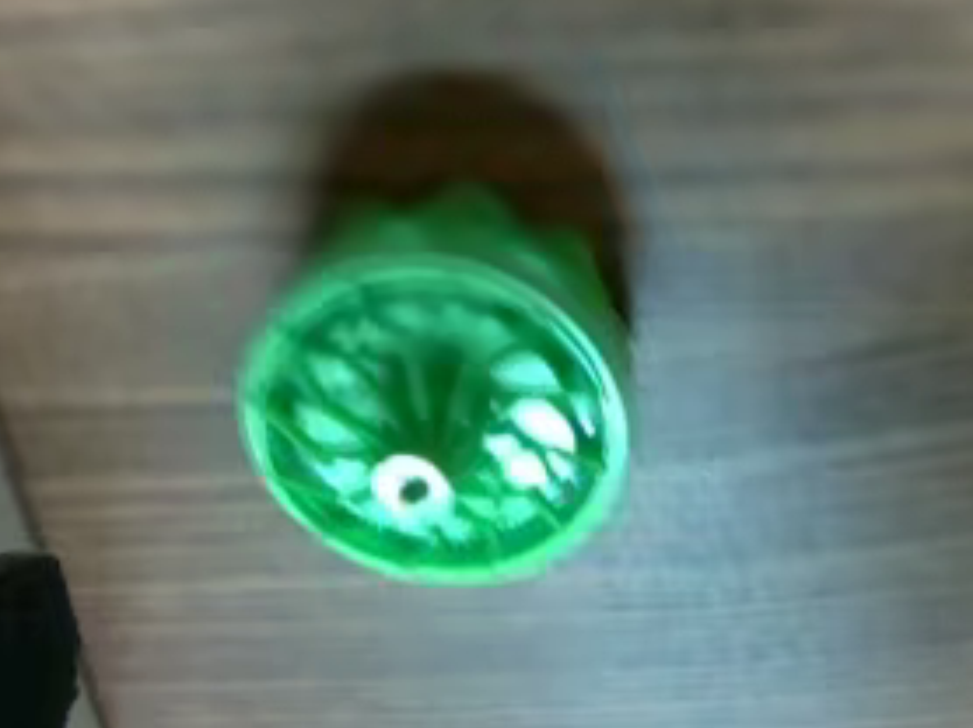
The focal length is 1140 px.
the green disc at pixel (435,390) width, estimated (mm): 49
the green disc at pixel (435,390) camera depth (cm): 14.3
